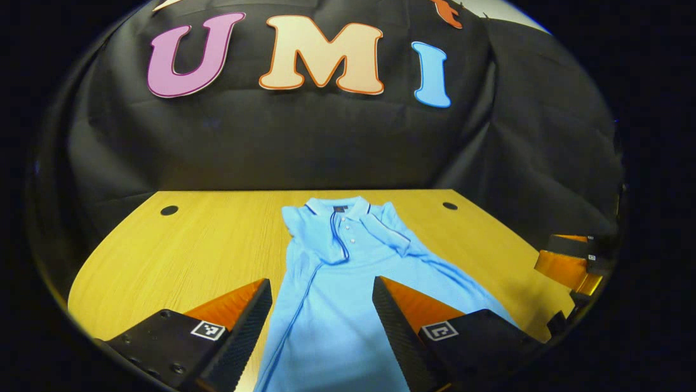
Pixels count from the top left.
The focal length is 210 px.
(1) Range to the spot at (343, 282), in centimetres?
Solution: 27.9 cm
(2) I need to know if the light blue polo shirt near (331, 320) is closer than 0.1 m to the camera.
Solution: No
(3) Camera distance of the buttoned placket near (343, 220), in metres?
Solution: 0.438 m
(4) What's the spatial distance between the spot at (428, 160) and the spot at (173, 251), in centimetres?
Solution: 74.7 cm
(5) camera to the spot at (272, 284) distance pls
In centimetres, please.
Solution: 25.4 cm
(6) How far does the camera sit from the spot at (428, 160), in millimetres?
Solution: 638 mm
